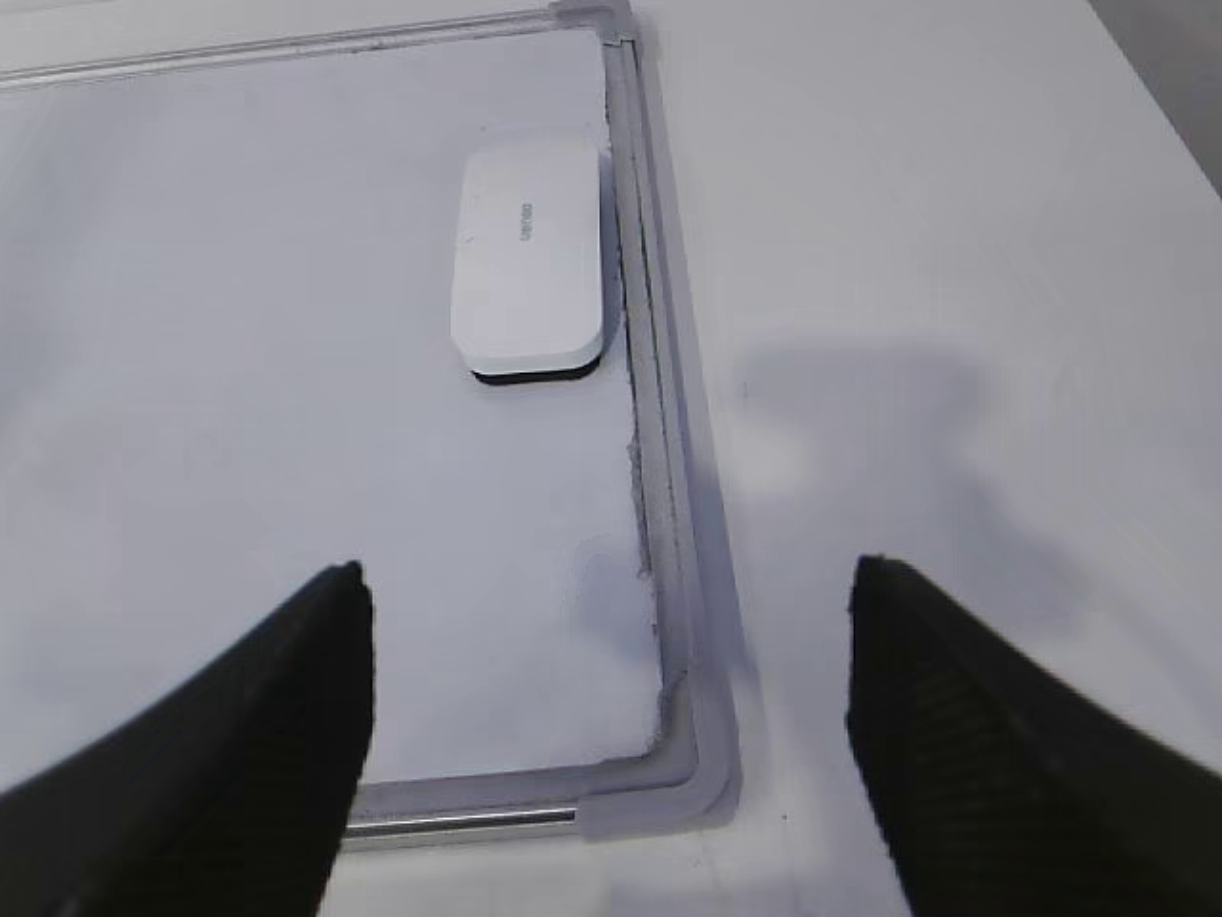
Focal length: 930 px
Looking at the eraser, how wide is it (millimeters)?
roughly 64mm
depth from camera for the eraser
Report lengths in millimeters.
roughly 395mm
